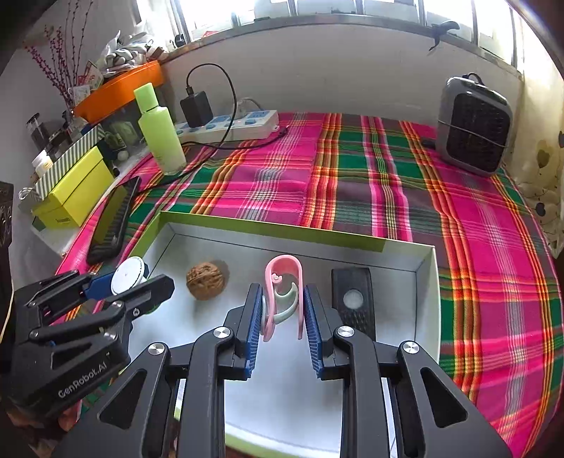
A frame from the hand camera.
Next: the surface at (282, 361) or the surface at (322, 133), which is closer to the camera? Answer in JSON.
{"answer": "surface at (282, 361)"}
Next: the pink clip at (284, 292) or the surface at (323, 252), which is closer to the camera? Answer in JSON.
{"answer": "pink clip at (284, 292)"}
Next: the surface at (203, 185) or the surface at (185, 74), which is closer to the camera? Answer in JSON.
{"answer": "surface at (203, 185)"}
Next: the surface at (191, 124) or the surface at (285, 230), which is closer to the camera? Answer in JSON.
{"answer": "surface at (285, 230)"}
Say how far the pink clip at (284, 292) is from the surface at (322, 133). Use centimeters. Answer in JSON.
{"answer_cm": 28.5}
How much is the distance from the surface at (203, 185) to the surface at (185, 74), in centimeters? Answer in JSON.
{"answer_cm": 42.4}
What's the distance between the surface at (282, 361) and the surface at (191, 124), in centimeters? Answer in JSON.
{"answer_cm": 41.7}
